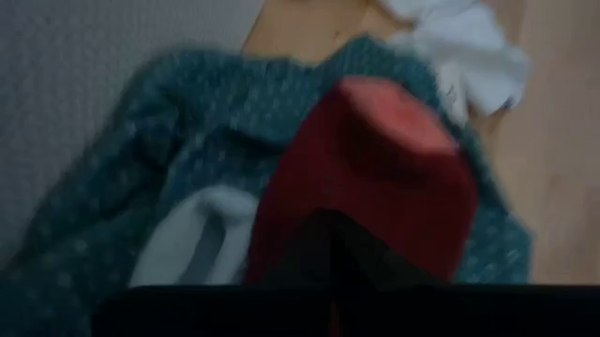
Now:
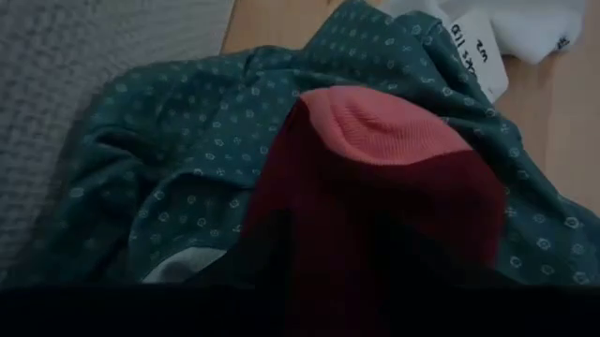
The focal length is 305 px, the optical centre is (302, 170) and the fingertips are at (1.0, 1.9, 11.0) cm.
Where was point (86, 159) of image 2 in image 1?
[144, 104]
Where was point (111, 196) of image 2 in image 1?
[150, 139]
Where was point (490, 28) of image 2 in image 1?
[461, 80]
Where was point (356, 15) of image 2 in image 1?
[368, 49]
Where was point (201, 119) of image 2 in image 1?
[227, 97]
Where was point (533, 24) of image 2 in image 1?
[491, 84]
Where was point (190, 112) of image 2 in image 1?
[220, 90]
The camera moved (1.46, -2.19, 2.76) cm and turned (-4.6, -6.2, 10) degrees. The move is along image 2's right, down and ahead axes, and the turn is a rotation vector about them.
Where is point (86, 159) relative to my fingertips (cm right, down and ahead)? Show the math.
Same point in image 1: (144, 104)
Lens distortion: small
Corrected for the turn = (144, 104) rotated by (4.6, 6.2, -10) degrees = (171, 107)
Shift in x = 171 − 86 = 85 px
Pixels from centre = 171 − 302 = -131 px
Depth = (focal length × move right − pixels from centre × move ahead) / shift = (305 × 1.46 − (-131) × 2.76) / 85 = (445.3 − (-361.56)) / 85 = 806.86 / 85 = 9.5 cm
Right of the camera = (x − centre x) × depth / focal length = (86 − 302) × 9.5 / 305 = -6.7 cm
Down from the camera = (y − centre y) × depth / focal length = (159 − 170) × 9.5 / 305 = -0.3 cm
From the fingertips = (right, down, depth) − fingertips = (-6.7, -0.3, 9.5) − (1.0, 1.9, 11.0) = (-7.7, -2.2, -1.5) cm
Would the fingertips close on that exact spot? no
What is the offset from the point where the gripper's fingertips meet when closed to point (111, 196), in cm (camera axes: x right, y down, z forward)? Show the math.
Same point in image 1: (150, 139)
Lens distortion: small
Corrected for the turn = (150, 139) rotated by (4.6, 6.2, -10) degrees = (183, 139)
Shift in x = 183 − 111 = 72 px
Pixels from centre = 183 − 302 = -119 px
Depth = (focal length × move right − pixels from centre × move ahead) / shift = (305 × 1.46 − (-119) × 2.76) / 72 = (445.3 − (-328.44)) / 72 = 773.74 / 72 = 10.7 cm
Right of the camera = (x − centre x) × depth / focal length = (111 − 302) × 10.7 / 305 = -6.7 cm
Down from the camera = (y − centre y) × depth / focal length = (196 − 170) × 10.7 / 305 = 0.9 cm
From the fingertips = (right, down, depth) − fingertips = (-6.7, 0.9, 10.7) − (1.0, 1.9, 11.0) = (-7.7, -1.0, -0.3) cm
Would the fingertips close on that exact spot? no
